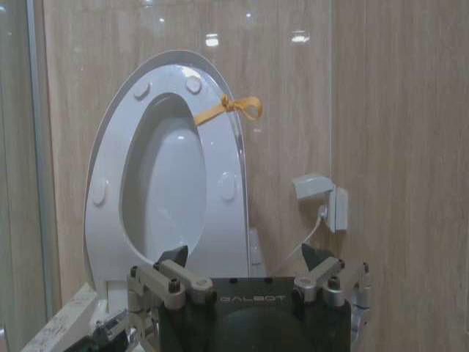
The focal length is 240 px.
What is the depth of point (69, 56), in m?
0.873
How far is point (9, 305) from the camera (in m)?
0.773
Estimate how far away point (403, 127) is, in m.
0.423
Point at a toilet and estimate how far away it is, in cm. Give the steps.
Location: (166, 182)
Edge pixels: (87, 183), (244, 175)
Apparent span = sqrt((244 - 87)^2 + (183 - 175)^2) = 157 px
Real span: about 37.1 cm
Depth = focal length * real span / apparent span = 240 * 37.1 / 157 = 56.7 cm
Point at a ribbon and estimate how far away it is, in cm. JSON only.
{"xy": [209, 114], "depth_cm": 54.6}
